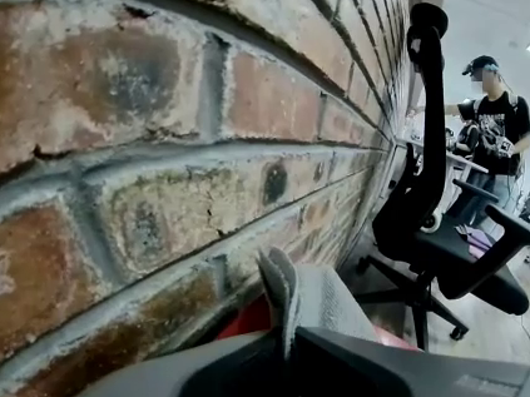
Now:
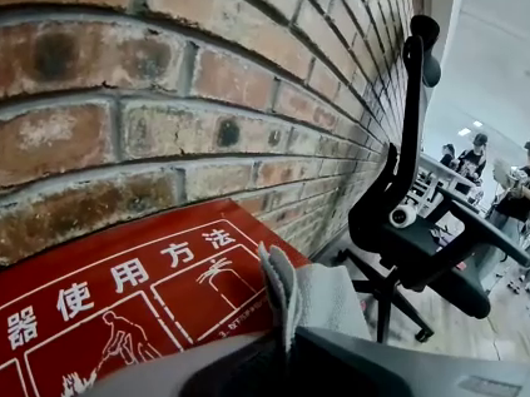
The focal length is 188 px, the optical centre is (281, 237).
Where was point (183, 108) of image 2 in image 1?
[215, 164]
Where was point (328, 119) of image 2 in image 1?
[359, 132]
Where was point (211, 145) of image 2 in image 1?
[256, 209]
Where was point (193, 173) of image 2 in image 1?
[236, 253]
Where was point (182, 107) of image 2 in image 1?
[212, 163]
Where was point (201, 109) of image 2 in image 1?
[241, 159]
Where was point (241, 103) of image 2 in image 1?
[288, 136]
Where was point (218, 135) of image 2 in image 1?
[264, 191]
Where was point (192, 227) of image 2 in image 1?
hidden
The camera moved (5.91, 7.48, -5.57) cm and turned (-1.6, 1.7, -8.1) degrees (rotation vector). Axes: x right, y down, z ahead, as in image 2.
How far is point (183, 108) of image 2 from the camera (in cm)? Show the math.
In image 1: (215, 164)
Lens distortion: too large to triangulate
Depth ≈ 14.3 cm
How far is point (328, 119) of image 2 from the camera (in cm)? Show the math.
In image 1: (359, 132)
Lens distortion: too large to triangulate
Depth ≈ 36.2 cm
